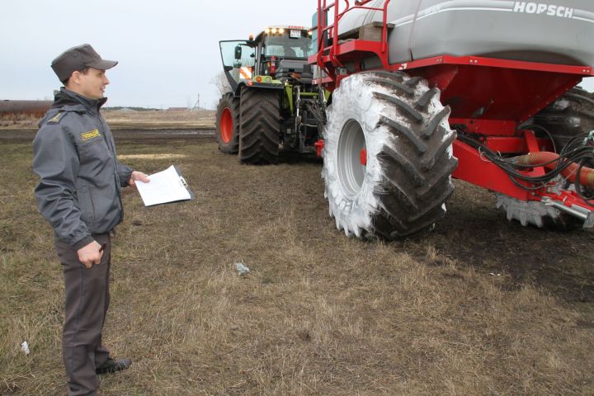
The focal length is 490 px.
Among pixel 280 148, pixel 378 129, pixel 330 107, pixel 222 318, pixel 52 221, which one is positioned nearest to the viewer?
pixel 52 221

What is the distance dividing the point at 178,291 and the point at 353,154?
248 cm

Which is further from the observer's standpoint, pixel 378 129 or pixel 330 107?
pixel 330 107

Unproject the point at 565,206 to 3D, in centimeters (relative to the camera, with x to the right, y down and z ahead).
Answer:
(199, 6, 359)

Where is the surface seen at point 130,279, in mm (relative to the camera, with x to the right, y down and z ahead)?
(-1258, 615, 3674)

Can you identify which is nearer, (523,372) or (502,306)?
(523,372)

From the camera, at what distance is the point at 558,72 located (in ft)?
13.0

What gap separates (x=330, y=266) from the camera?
3.94 metres

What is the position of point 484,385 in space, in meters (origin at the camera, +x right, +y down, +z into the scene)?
(0.92, 0.92, 2.39)

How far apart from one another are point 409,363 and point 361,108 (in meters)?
2.27

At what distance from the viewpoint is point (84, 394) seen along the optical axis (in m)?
2.21

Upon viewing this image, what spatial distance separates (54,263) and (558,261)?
4.23 m

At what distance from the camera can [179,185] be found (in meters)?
2.78

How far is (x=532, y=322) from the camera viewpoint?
10.0 feet

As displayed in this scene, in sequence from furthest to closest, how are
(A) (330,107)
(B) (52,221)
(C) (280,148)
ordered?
(C) (280,148) > (A) (330,107) > (B) (52,221)

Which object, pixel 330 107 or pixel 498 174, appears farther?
pixel 330 107

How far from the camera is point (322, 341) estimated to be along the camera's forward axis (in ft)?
9.20

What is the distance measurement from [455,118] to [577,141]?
1114mm

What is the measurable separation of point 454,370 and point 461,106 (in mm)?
2654

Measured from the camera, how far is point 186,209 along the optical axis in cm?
573

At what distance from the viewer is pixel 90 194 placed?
7.26ft

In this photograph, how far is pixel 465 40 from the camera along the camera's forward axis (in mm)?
3701

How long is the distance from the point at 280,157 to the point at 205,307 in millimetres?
7013
